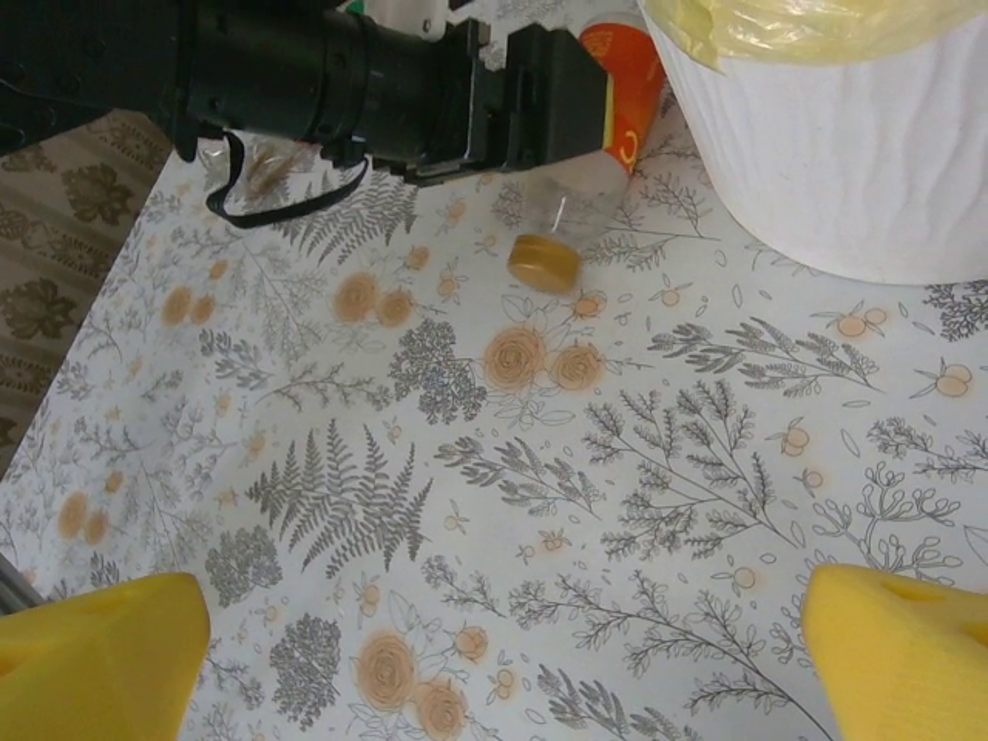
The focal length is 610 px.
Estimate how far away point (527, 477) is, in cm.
33.9
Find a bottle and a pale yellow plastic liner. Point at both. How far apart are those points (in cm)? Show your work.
Bottle: at (575, 196), depth ≈ 33.5 cm
Pale yellow plastic liner: at (791, 31), depth ≈ 15.2 cm
Offset across the image ≈ 3.4 cm
Depth offset = 33.5 - 15.2 = 18.3 cm
Straight-line distance = sqrt(offset across the image^2 + depth offset^2) = sqrt(3.4^2 + 18.3^2) = 18.6 cm
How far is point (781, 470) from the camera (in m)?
0.281
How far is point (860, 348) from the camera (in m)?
0.282
